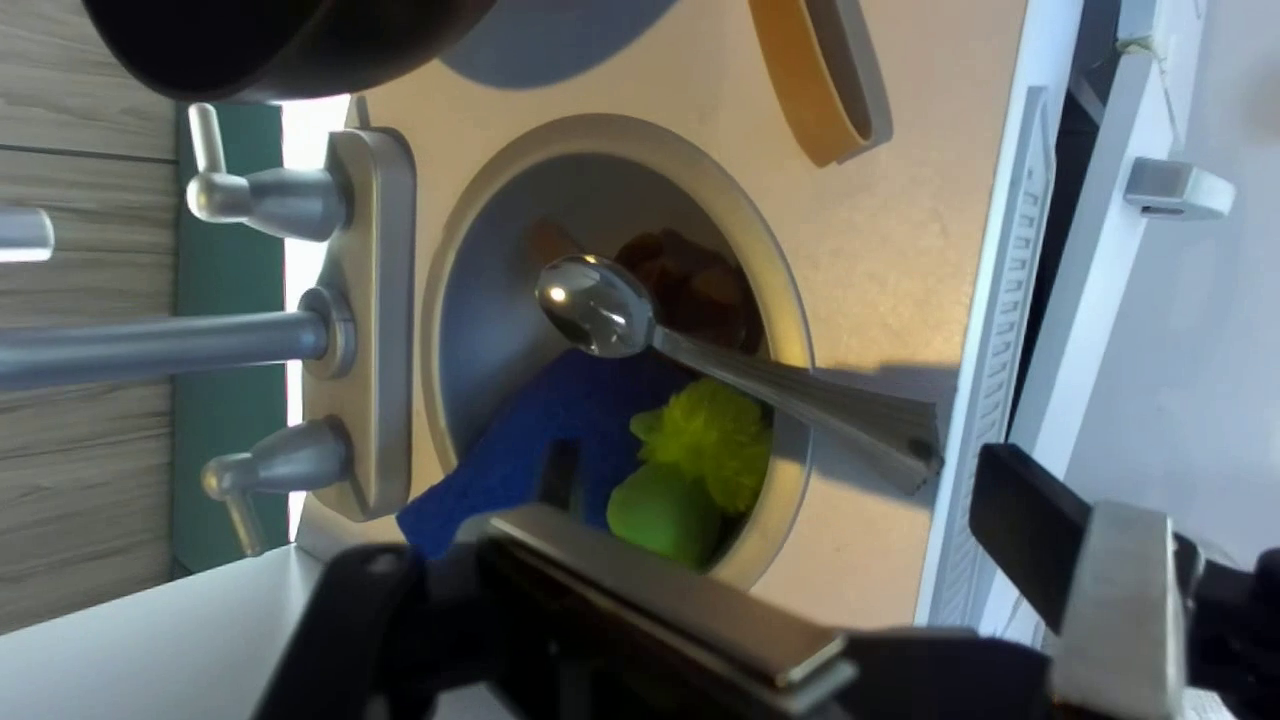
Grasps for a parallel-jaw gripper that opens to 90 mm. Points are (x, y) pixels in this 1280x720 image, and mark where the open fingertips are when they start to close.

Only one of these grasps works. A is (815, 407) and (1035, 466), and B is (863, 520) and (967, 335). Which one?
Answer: B

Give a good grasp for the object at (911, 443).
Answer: [[857, 564], [861, 278]]

